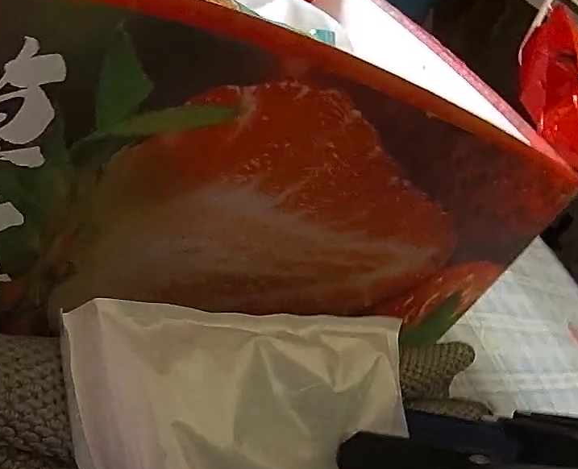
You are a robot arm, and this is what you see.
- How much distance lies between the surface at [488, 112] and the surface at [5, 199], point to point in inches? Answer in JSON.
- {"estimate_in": 9.5}
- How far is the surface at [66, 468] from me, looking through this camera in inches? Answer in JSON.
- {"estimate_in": 5.2}
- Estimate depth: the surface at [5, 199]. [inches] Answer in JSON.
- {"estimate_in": 5.2}
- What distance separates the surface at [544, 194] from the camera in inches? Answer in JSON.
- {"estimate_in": 9.6}
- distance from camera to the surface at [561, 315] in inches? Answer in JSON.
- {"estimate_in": 19.2}
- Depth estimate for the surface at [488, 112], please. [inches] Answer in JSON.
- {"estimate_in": 11.6}
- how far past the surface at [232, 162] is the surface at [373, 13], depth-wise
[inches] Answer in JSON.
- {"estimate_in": 7.9}
